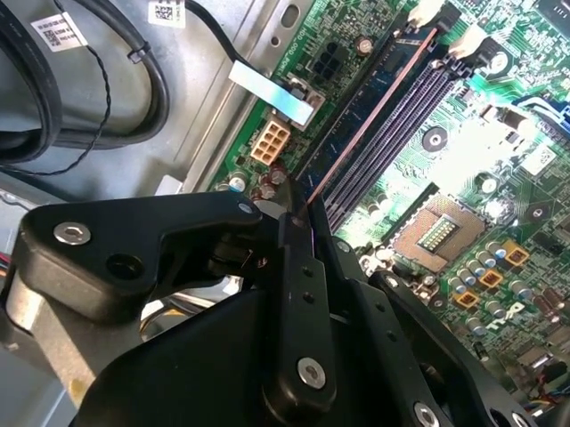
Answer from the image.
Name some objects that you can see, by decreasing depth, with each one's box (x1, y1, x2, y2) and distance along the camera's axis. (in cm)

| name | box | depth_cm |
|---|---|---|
| cylindrical capacitor | [473, 342, 490, 362] | 23.0 |
| cylindrical capacitor | [466, 318, 487, 336] | 22.0 |
| cylindrical capacitor | [485, 301, 507, 318] | 21.6 |
| cylindrical capacitor | [533, 295, 560, 323] | 21.6 |
| cylindrical capacitor | [542, 287, 566, 310] | 21.3 |
| cylindrical capacitor | [509, 280, 533, 300] | 20.8 |
| cylindrical capacitor | [448, 277, 467, 294] | 20.6 |
| cylindrical capacitor | [458, 269, 476, 286] | 20.2 |
| cylindrical capacitor | [467, 260, 485, 277] | 19.9 |
| cylindrical capacitor | [477, 251, 497, 269] | 19.4 |
| cylindrical capacitor | [486, 242, 507, 259] | 19.0 |
| green motherboard | [211, 0, 570, 366] | 17.9 |
| cylindrical capacitor | [476, 173, 499, 195] | 17.8 |
| cylindrical capacitor | [215, 182, 230, 191] | 17.2 |
| cylindrical capacitor | [229, 171, 248, 192] | 16.6 |
| cylindrical capacitor | [259, 174, 276, 200] | 16.3 |
| cylindrical capacitor | [269, 163, 288, 186] | 16.0 |
| thick black cable | [185, 0, 253, 68] | 14.2 |
| cylindrical capacitor | [354, 36, 374, 56] | 13.6 |

